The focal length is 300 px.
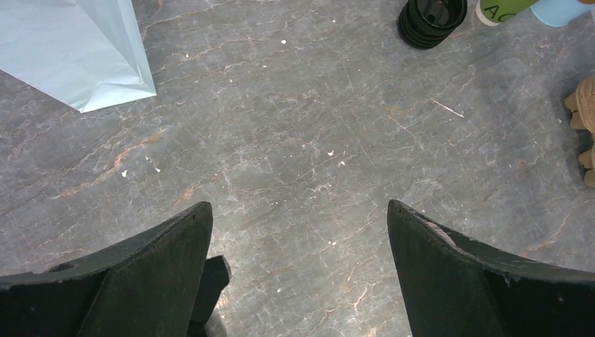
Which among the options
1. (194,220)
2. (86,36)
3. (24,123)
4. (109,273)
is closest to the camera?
(109,273)

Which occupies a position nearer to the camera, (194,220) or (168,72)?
(194,220)

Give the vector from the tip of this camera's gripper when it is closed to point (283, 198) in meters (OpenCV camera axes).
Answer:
(-0.028, 0.027, 0.328)

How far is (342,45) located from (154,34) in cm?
30.6

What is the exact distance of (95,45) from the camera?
316 mm

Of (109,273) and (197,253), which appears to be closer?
(109,273)

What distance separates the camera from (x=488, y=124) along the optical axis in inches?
21.53

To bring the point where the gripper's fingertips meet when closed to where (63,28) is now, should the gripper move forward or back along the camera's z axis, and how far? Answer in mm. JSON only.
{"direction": "forward", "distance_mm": 132}

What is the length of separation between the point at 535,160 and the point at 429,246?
599 millimetres

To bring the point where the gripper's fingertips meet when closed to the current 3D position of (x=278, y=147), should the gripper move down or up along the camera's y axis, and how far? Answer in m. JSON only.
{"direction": "up", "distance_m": 0.054}

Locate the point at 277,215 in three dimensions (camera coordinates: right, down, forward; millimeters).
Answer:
(-39, 71, 473)

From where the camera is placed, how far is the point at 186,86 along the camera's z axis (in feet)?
1.560

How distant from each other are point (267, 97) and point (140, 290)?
17.18 inches

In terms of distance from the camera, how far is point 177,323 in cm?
10.5

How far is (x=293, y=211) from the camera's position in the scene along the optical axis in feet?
1.565

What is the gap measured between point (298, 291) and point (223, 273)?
0.117 m

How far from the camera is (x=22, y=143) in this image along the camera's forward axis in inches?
16.98

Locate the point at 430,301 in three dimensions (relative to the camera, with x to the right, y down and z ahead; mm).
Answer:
(42, 43, 99)

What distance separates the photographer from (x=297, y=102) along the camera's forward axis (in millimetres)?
499

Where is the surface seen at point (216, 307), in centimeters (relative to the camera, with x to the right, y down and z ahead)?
(-12.6, 20.3, 44.4)

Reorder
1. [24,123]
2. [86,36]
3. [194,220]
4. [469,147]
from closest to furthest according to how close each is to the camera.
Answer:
[194,220] < [86,36] < [24,123] < [469,147]

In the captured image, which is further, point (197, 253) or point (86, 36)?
point (86, 36)

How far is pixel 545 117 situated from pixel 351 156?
0.392 meters

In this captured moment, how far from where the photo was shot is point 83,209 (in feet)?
1.421

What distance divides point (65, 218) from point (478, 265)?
1.715 feet

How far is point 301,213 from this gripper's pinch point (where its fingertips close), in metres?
0.333

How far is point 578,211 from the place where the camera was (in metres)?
0.553
